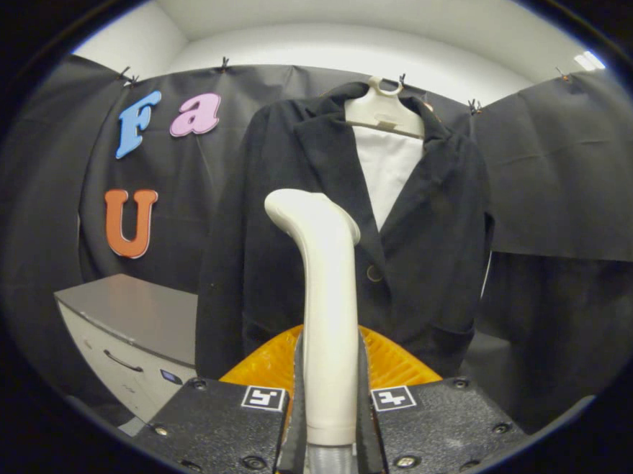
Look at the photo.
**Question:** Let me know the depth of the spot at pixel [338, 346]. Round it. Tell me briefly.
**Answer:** The spot at pixel [338, 346] sits about 10 cm away.

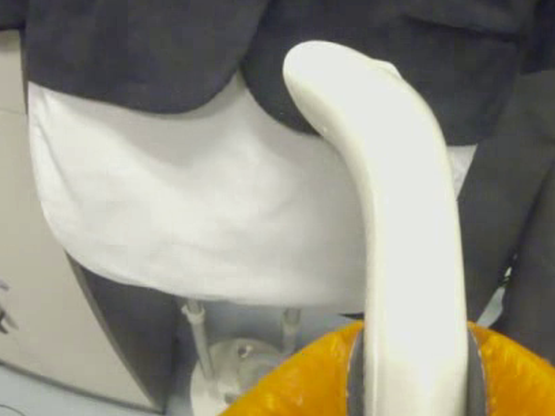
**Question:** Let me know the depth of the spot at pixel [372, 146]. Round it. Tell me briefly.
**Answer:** The spot at pixel [372, 146] sits about 13 cm away.

